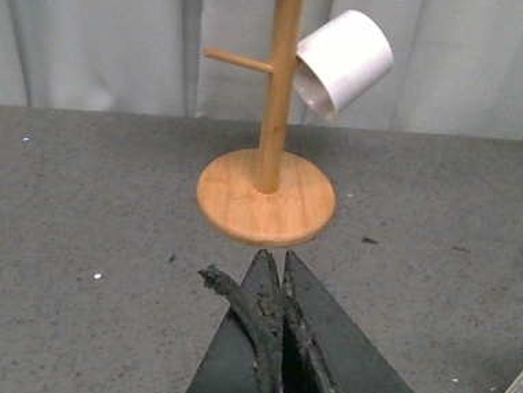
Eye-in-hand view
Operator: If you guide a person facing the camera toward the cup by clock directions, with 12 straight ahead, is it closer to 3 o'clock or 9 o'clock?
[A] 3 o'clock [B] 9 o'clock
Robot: [B] 9 o'clock
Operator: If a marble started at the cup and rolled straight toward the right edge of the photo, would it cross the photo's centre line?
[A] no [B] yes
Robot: [A] no
